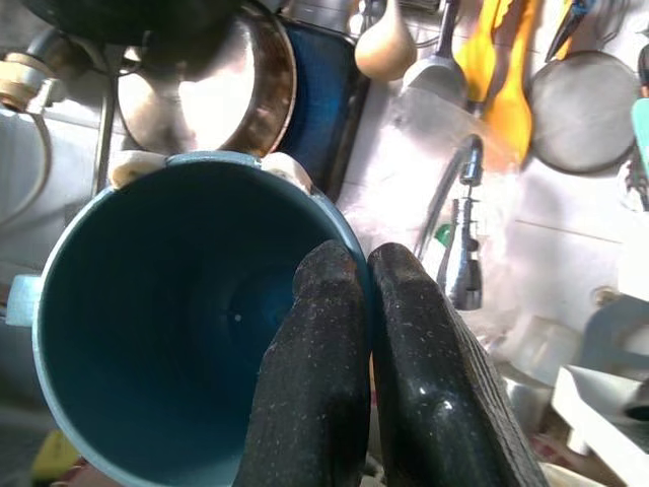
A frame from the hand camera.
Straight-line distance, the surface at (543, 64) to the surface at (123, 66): 58.3 cm.
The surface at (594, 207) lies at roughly 60.4 cm from the camera.
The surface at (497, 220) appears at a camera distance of 52.5 cm.
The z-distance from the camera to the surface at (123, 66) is 55.5 cm.
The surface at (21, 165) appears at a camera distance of 63.7 cm.
